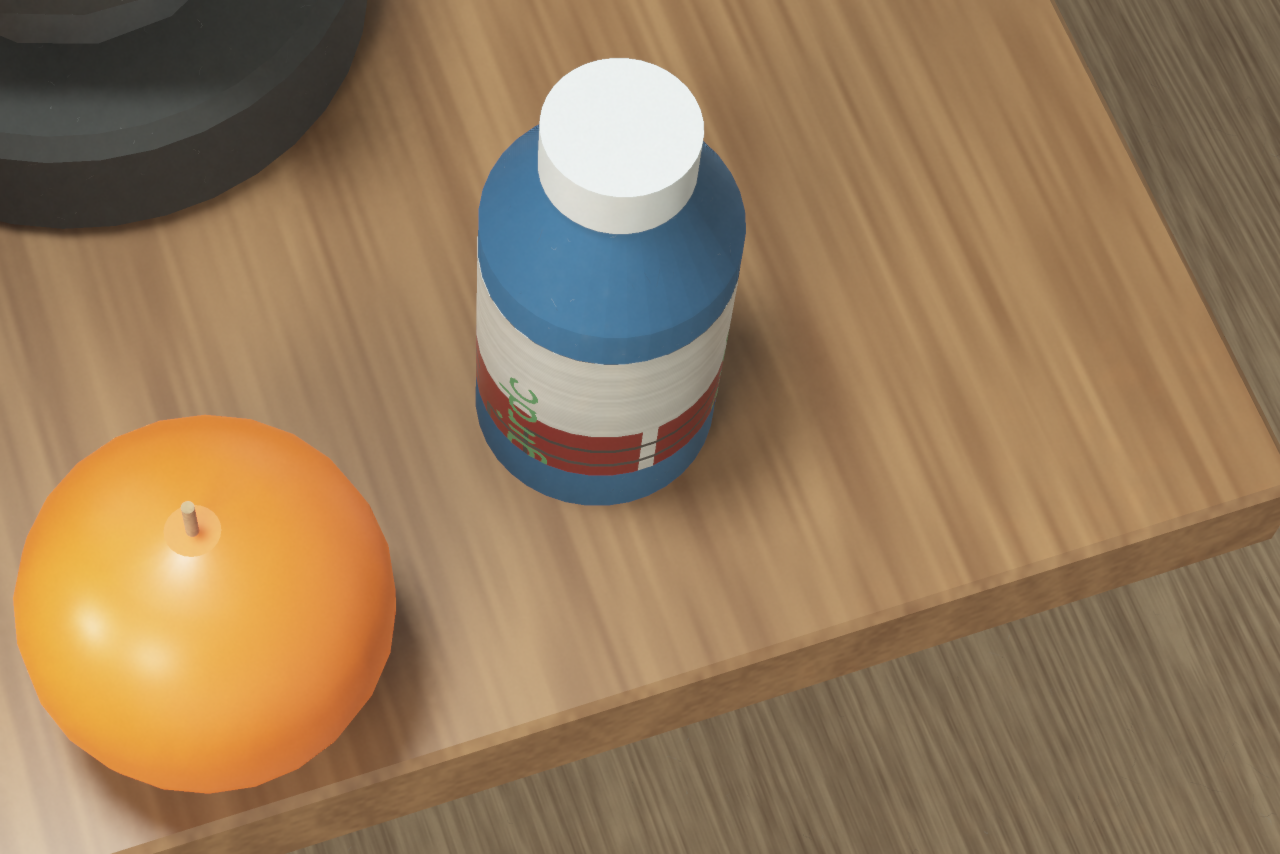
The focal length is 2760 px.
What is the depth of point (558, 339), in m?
0.53
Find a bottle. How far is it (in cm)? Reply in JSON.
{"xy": [605, 287], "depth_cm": 51.4}
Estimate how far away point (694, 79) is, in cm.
63.7
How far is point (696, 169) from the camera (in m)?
0.51
